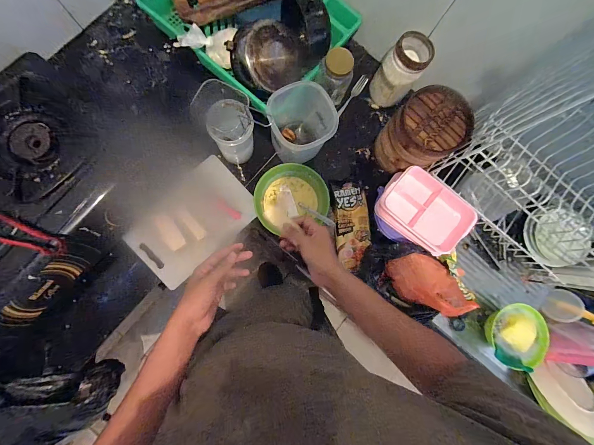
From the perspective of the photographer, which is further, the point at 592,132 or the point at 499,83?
the point at 499,83

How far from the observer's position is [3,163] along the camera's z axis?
516mm

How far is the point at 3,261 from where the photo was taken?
0.50m

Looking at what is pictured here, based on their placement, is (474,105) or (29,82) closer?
(29,82)

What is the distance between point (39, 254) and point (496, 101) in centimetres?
102.0

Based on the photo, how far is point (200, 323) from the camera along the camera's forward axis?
435 mm

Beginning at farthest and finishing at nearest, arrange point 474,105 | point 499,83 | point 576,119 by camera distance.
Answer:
point 474,105 > point 499,83 > point 576,119

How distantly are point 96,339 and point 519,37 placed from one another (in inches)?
45.15

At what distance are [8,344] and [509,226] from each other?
115.3 centimetres

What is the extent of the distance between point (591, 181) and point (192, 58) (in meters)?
0.98

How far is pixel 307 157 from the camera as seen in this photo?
2.168 feet

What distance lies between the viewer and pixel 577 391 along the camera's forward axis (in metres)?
0.65

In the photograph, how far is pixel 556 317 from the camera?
70.7 cm

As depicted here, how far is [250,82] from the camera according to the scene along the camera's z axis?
61.5cm

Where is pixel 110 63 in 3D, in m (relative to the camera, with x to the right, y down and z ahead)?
(-0.477, -0.410, 0.694)

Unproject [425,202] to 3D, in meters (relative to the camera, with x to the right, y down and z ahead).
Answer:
(0.314, -0.048, 0.655)

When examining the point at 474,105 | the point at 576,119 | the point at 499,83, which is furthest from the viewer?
the point at 474,105

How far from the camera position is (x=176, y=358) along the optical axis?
0.40 metres

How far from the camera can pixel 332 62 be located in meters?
0.63

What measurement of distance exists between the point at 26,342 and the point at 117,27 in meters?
0.78

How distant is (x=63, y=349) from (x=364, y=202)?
776 millimetres

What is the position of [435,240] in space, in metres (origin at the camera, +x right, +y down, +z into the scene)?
(0.343, 0.046, 0.659)

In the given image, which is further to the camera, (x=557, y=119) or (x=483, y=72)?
(x=483, y=72)
